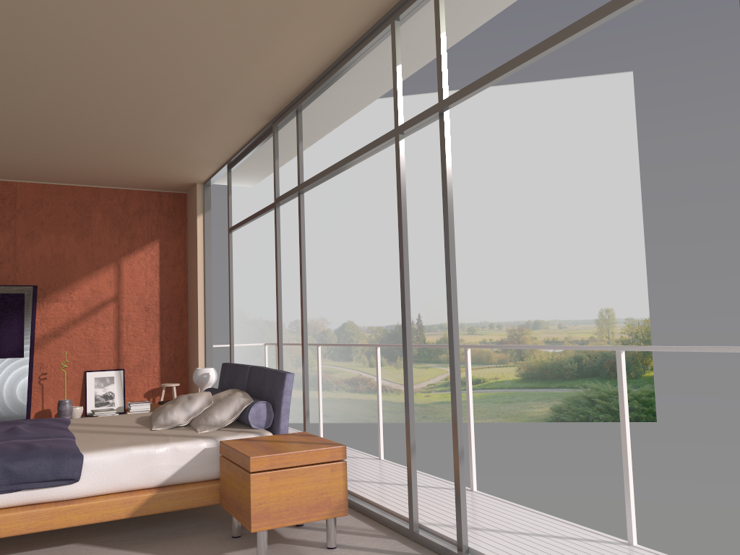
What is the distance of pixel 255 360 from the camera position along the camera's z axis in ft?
84.4

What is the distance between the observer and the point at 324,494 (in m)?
3.54

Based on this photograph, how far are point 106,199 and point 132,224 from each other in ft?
1.46

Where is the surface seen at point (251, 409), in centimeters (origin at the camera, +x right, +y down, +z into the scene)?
(-80, 89, 432)

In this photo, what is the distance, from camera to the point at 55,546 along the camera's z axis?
3769 millimetres

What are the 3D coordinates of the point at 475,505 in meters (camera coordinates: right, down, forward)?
(0.67, 1.45, 4.08)

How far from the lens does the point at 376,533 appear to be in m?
3.82

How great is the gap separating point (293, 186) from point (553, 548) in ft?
77.4

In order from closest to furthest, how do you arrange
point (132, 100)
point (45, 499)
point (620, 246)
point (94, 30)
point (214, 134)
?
point (45, 499), point (94, 30), point (132, 100), point (214, 134), point (620, 246)

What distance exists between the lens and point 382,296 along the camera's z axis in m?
24.8

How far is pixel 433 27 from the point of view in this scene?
4.18 metres

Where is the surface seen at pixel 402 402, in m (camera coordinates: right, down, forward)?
(1.25, 4.74, 24.37)

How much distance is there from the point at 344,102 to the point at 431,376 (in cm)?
1962

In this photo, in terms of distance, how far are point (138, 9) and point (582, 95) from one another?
74.4 feet

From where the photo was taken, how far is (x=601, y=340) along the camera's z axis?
2306 centimetres

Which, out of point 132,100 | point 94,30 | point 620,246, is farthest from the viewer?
point 620,246

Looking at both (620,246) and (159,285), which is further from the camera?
(620,246)

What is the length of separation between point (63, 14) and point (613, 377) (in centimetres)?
2235

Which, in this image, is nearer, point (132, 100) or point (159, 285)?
point (132, 100)

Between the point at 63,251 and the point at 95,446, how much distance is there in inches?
190

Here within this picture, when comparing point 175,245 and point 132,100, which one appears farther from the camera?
point 175,245

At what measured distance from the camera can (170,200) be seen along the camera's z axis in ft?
28.2

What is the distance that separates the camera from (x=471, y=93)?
3.21 meters
